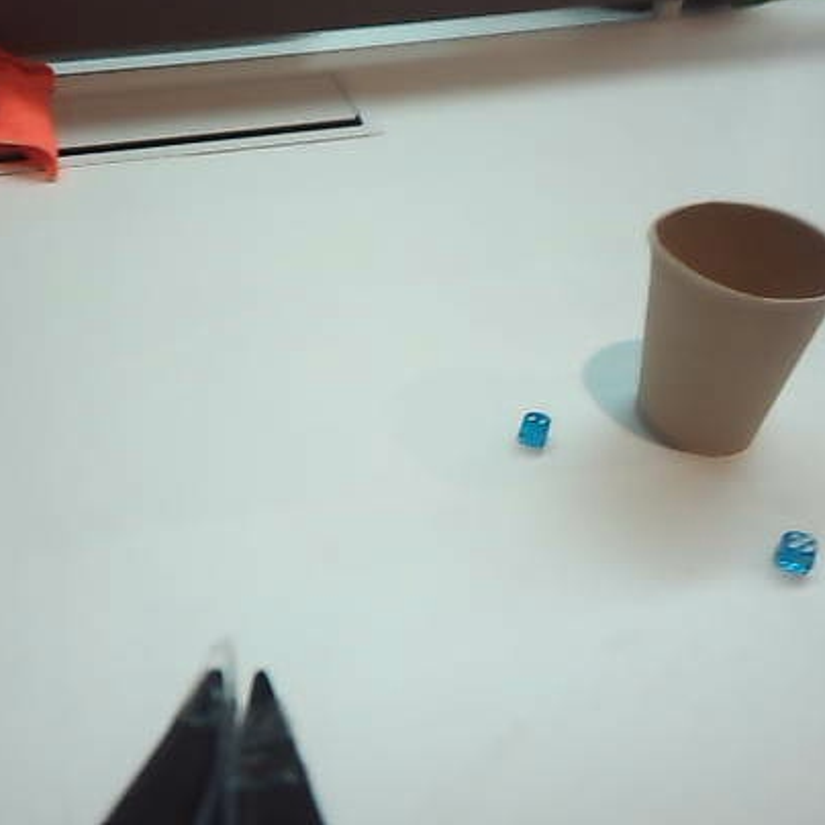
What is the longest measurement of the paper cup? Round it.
11 cm
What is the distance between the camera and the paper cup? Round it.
35 cm
